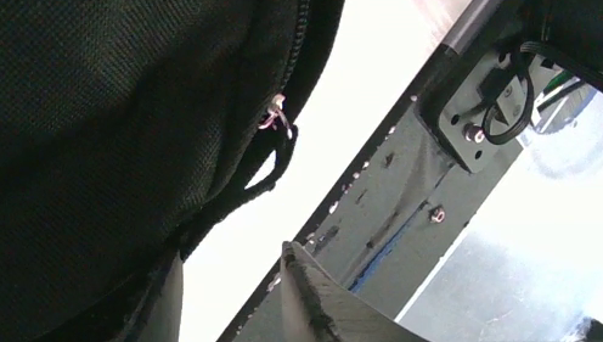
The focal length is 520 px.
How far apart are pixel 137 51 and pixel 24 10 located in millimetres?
28

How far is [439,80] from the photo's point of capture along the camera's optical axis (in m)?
0.276

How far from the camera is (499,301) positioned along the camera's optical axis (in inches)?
17.72

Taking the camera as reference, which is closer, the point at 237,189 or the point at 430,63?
the point at 237,189

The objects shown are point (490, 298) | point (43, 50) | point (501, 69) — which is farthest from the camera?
point (490, 298)

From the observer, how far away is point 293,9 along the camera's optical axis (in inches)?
5.19

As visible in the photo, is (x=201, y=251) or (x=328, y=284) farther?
(x=201, y=251)

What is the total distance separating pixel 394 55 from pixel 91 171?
169 mm

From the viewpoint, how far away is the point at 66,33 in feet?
0.341

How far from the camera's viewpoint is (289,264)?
0.131 meters

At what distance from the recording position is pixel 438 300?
380 millimetres

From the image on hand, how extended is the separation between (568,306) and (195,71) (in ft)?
1.814

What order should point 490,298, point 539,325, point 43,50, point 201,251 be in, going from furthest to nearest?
1. point 539,325
2. point 490,298
3. point 201,251
4. point 43,50

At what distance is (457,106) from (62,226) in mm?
216

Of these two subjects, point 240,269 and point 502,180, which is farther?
point 502,180

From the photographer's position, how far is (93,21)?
10.6cm

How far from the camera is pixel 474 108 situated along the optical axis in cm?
29.4

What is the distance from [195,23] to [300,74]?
3.2 cm

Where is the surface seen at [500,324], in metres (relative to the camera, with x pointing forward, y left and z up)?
(0.474, -0.171, -0.134)

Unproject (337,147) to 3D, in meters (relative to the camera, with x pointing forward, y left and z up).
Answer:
(0.256, -0.016, 0.011)

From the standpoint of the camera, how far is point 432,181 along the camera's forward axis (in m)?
0.311

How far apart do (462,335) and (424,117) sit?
0.230m

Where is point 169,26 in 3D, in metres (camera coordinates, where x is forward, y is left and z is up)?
(0.121, 0.031, 0.034)
